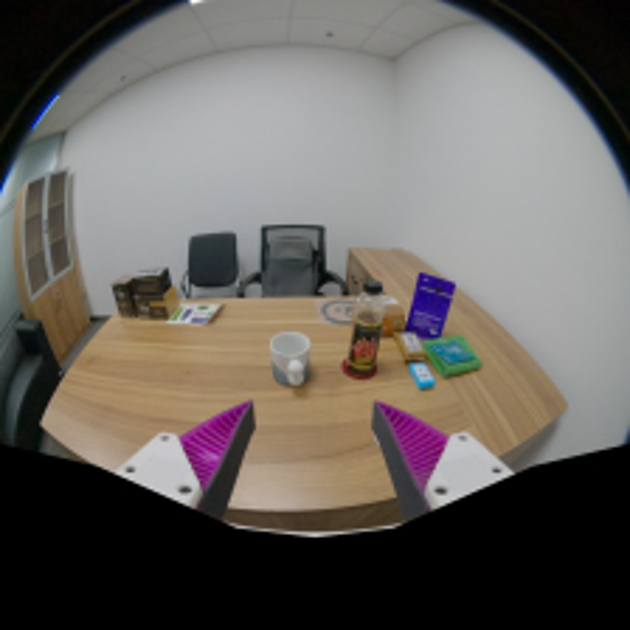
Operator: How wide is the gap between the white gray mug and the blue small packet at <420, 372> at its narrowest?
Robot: 26 centimetres.
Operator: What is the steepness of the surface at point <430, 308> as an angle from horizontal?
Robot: 80 degrees.
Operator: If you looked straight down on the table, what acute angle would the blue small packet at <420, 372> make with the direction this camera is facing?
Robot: 1 degree.
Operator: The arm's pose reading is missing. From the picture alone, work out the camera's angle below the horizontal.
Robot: 30 degrees.
